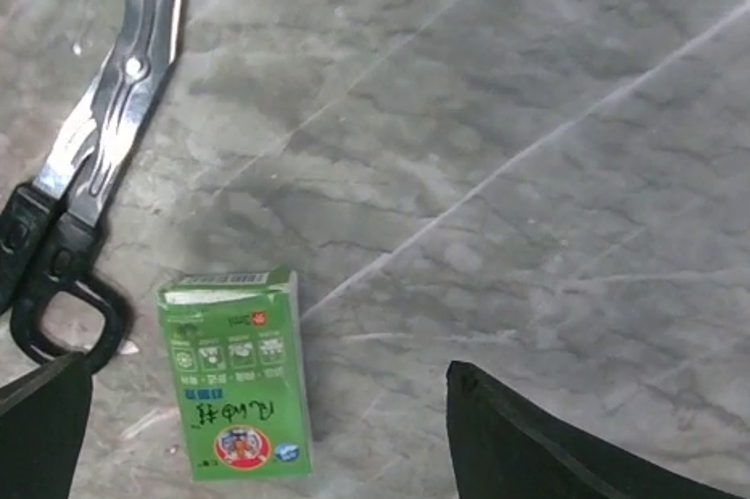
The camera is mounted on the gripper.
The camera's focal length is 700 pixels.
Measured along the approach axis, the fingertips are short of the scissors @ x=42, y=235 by 47 millimetres.
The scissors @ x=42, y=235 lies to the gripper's left.
